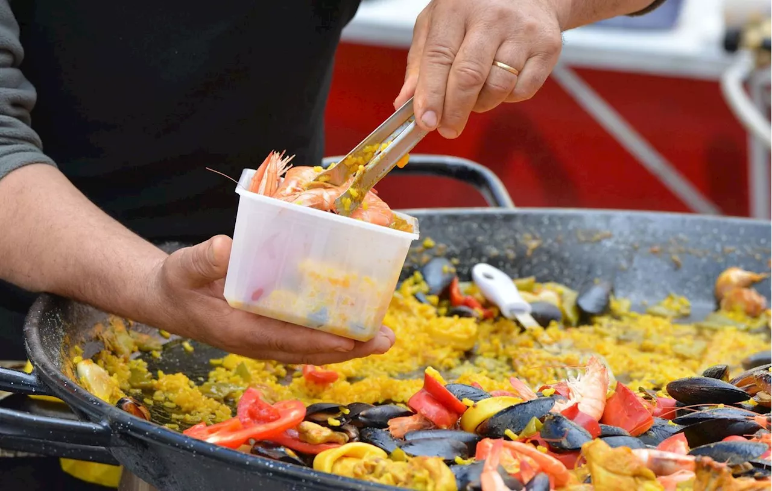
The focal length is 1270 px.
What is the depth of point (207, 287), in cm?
98.7
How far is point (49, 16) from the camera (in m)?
1.184
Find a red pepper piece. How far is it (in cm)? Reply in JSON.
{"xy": [627, 411], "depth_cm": 96.0}
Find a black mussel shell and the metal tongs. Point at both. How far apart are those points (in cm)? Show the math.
Black mussel shell: at (705, 391), depth ~ 99.0 cm
Metal tongs: at (379, 162), depth ~ 97.8 cm
Gap across the image ~ 31.2 cm
Depth gap = 99.0 - 97.8 = 1.2 cm
Straight-line distance = sqrt(gap across the image**2 + depth gap**2) = sqrt(31.2**2 + 1.2**2) = 31.2 cm
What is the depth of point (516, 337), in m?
1.275
